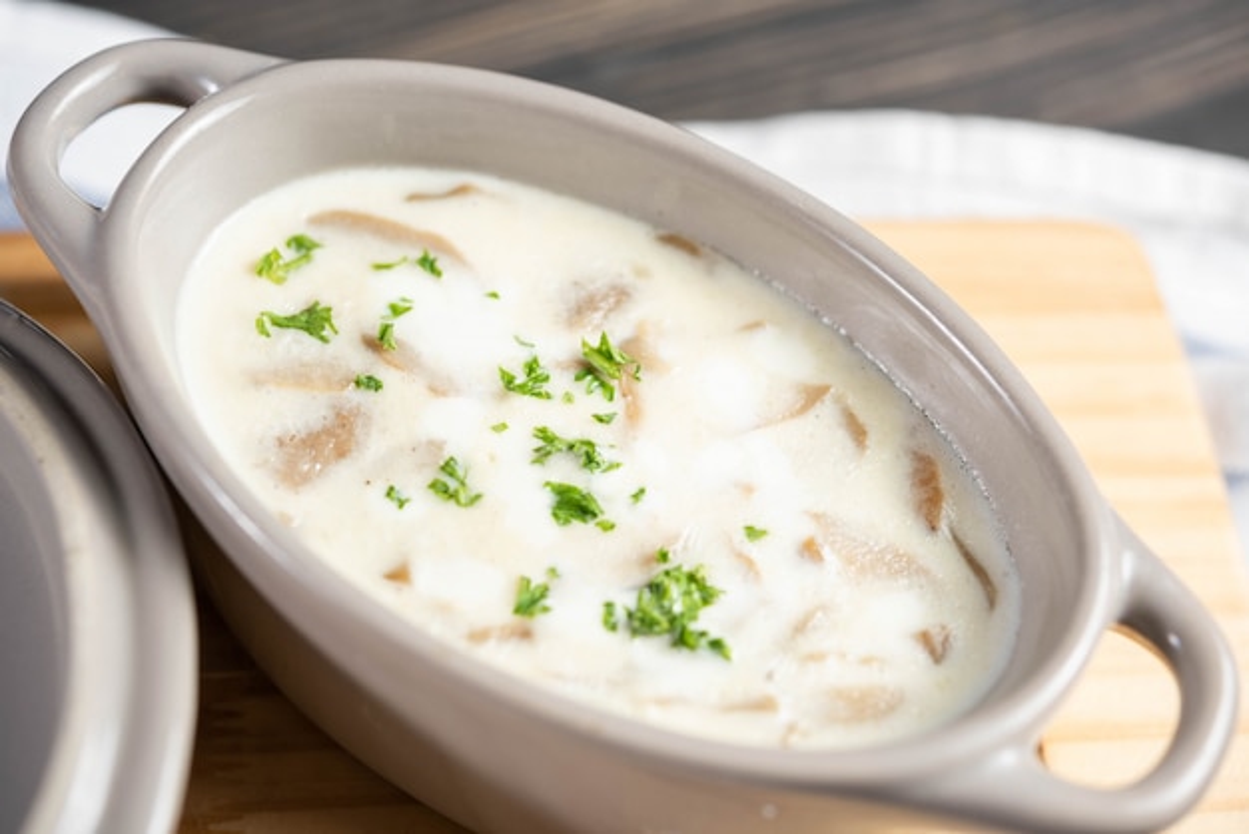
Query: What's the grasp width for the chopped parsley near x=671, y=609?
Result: 0.014 metres
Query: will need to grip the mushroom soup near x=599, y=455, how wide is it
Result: 0.085 metres
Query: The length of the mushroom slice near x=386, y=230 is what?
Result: 0.027 metres
